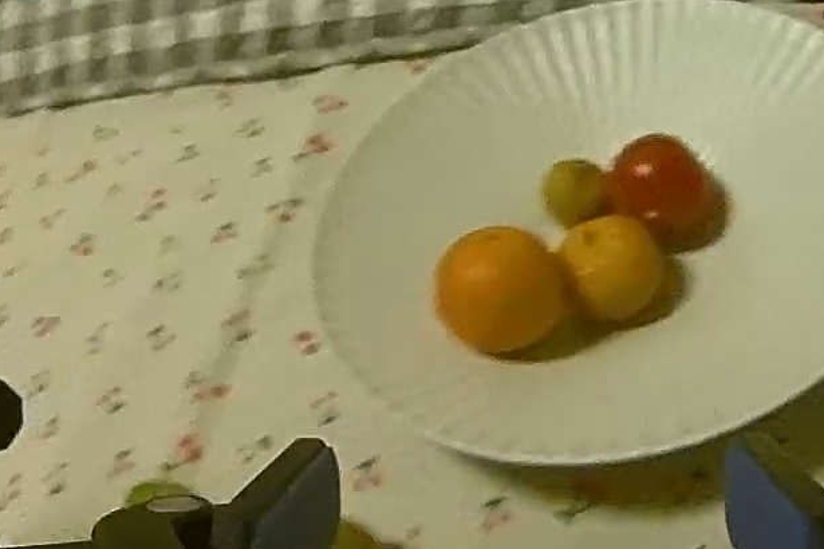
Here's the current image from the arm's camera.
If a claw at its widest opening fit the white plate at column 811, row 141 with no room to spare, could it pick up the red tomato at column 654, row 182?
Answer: Yes.
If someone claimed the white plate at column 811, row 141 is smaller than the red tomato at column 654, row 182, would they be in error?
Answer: Yes.
